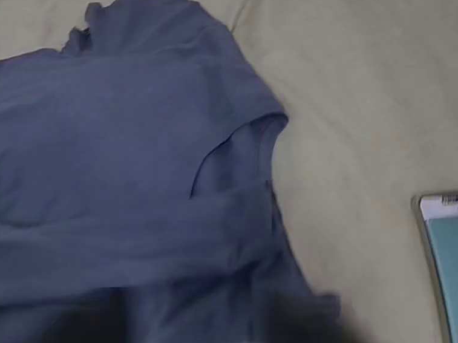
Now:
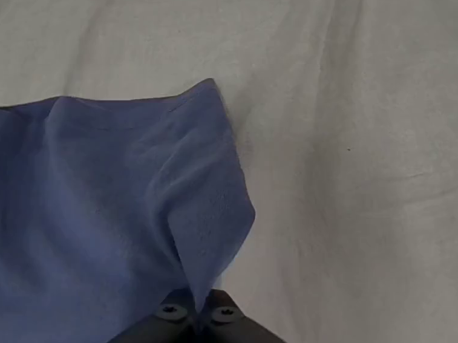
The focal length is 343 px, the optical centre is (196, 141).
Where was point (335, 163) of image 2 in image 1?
[252, 42]
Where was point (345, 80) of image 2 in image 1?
[258, 15]
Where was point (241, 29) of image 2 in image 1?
[204, 8]
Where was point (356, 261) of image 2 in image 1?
[266, 70]
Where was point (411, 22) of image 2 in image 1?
out of view
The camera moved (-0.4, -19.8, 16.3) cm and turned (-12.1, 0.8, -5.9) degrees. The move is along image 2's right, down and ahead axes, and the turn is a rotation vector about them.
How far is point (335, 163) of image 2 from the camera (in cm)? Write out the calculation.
Same point in image 1: (252, 42)
Lens distortion: too large to triangulate
Estimated depth ~ 18.7 cm
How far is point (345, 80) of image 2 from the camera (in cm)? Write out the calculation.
Same point in image 1: (258, 15)
Lens distortion: too large to triangulate
Estimated depth ~ 21.6 cm
